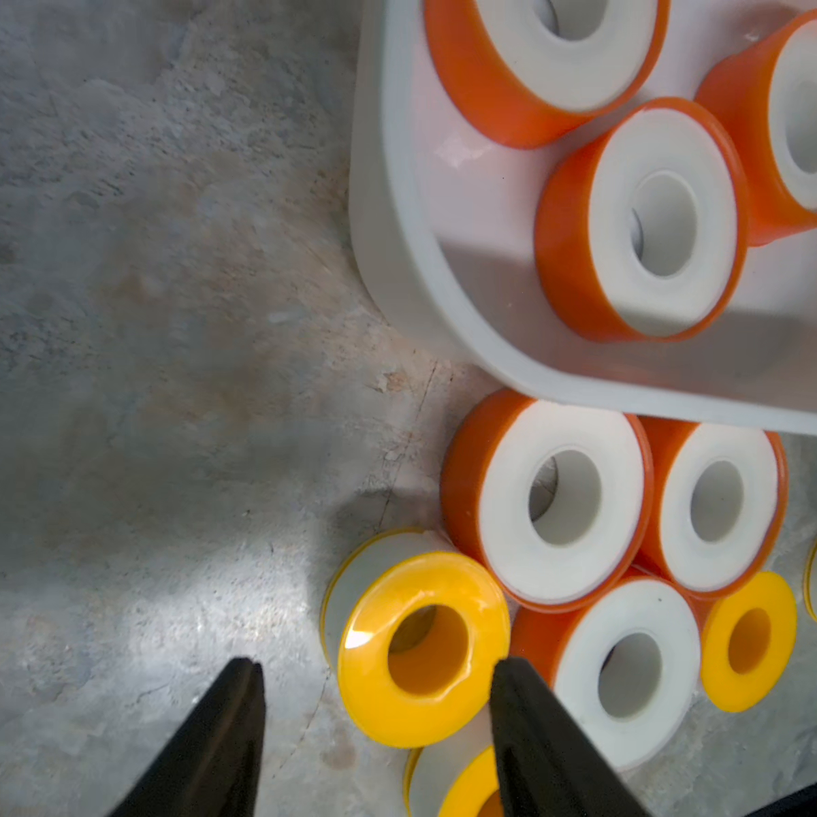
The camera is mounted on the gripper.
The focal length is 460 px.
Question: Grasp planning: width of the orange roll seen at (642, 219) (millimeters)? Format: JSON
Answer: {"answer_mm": 76}

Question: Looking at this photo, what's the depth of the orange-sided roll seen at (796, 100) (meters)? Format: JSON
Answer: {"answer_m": 0.171}

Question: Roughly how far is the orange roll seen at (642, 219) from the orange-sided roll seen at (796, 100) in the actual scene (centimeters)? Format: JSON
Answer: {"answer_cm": 7.6}

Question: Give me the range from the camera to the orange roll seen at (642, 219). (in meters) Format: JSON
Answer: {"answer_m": 0.165}

